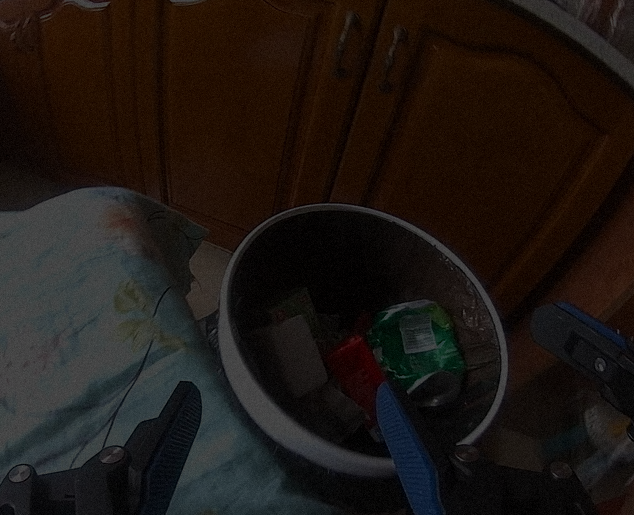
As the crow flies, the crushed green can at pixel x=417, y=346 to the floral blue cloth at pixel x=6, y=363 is 0.333 m.
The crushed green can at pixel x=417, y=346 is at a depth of 0.293 m.
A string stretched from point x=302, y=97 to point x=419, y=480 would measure 0.515 m.
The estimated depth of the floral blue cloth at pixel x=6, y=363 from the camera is 0.160 m.
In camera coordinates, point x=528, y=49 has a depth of 0.338 m.
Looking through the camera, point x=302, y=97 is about 0.488 m away.
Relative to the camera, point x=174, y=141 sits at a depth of 0.619 m.
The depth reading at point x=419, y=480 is 0.071 m.
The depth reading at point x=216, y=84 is 0.513 m.
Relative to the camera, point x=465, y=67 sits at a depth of 0.396 m.
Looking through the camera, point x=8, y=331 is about 0.173 m away.
